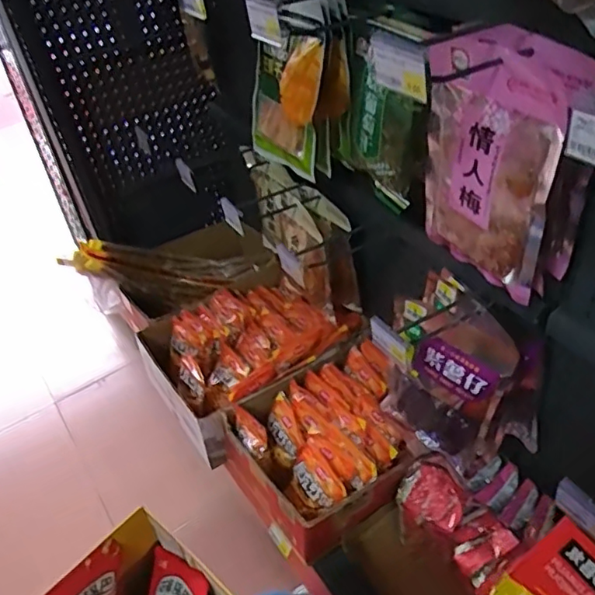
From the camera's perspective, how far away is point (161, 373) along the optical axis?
1.043m

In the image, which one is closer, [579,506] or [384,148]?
[579,506]

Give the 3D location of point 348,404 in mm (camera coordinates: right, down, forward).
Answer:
(86, 180, 961)

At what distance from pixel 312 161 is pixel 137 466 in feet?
3.031

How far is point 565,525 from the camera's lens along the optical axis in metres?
0.377

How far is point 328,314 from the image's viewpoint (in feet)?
3.365

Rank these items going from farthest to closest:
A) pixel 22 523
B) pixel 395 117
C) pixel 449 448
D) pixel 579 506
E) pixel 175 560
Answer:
pixel 22 523 → pixel 175 560 → pixel 449 448 → pixel 395 117 → pixel 579 506

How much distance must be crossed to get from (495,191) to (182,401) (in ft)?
2.185

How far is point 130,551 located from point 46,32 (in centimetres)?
90.3

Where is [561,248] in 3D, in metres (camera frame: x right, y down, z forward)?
(0.286, -0.054, 0.618)

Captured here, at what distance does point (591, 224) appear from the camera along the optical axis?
609mm

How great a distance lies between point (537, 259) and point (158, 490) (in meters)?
1.108

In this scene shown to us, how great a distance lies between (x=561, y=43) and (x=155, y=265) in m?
0.956

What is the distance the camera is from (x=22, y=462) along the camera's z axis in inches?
54.34

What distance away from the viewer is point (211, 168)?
1228 mm

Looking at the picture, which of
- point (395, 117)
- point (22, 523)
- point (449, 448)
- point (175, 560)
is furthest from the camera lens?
point (22, 523)

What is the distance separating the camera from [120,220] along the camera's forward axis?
4.218 ft

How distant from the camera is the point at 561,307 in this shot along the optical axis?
668mm

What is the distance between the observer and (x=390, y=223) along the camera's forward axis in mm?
812

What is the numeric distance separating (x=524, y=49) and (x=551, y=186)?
0.130 metres

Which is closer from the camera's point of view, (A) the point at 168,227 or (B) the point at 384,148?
(B) the point at 384,148

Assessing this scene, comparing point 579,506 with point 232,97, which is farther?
point 232,97

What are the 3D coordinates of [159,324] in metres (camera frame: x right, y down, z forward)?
(-0.269, 0.052, 1.109)
